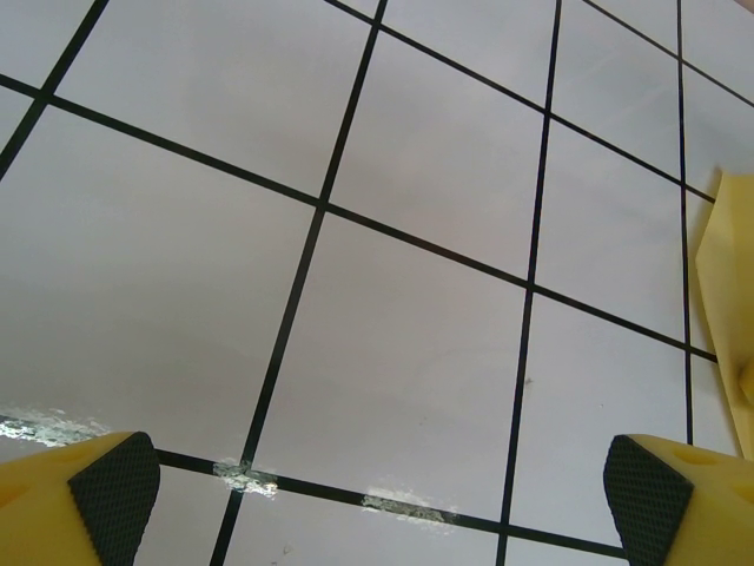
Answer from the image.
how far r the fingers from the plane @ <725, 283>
26.0 cm.

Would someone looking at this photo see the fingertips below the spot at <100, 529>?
No.

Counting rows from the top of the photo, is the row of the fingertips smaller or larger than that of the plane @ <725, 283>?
Larger.

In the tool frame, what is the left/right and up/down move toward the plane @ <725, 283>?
Right: 19.5 cm and down: 4.2 cm.

